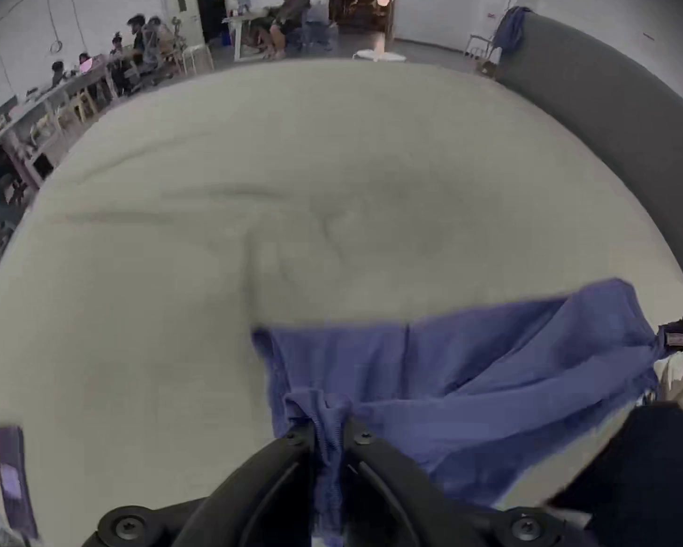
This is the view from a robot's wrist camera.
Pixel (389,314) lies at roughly 0.265 metres from the camera.
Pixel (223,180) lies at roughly 0.377 metres from the camera.
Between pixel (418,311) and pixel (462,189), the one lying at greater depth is pixel (462,189).
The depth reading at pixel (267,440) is 0.189 metres.
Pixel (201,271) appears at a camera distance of 0.279 metres.
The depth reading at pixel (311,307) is 0.264 metres.
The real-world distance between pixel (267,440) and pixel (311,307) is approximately 0.133 metres.
